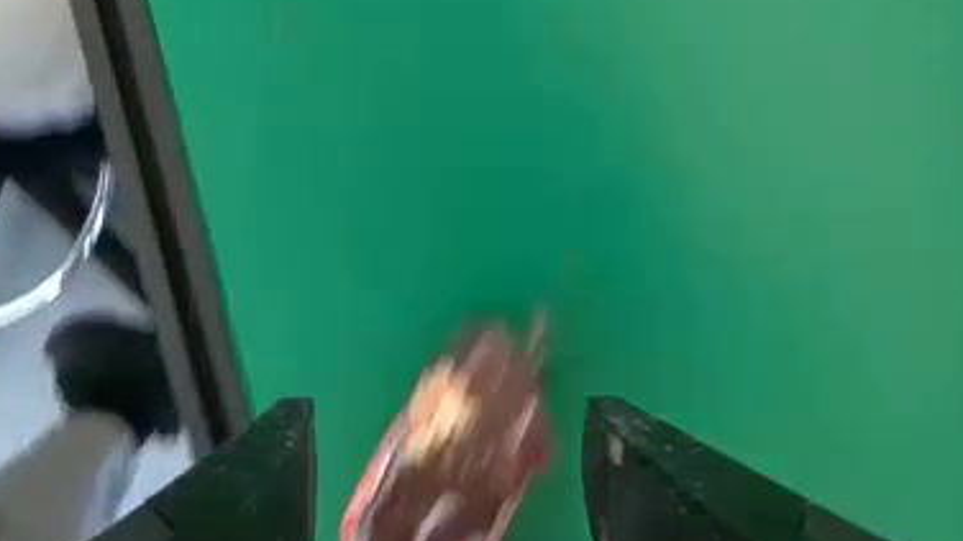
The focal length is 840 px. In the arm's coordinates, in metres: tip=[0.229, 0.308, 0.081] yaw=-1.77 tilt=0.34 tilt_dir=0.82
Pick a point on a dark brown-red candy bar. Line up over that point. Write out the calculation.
Dark brown-red candy bar: at (462, 455)
Where the gripper would land: (528, 316)
Gap right in the image ≈ -0.010 m
Gap up in the image ≈ -0.026 m
Image right, in the arm's axes = (cos(yaw), sin(yaw)) = (cos(-1.77), sin(-1.77)) = (-0.198, -0.980)
Image up, in the arm's axes = (-sin(yaw), cos(yaw)) = (0.980, -0.198)
Move = gap right × image right + gap up × image up = -0.010 × (-0.198, -0.980) + (-0.026) × (0.980, -0.198) = (-0.024, 0.015) m
Goal = tip + move = (0.229, 0.308) + (-0.024, 0.015) = (0.205, 0.323) m
Length of the move = √((-0.024)² + 0.015²) = 0.028 m
Lined up before moving (within 0.02 m)? 0.028 ≥ 0.02, so no
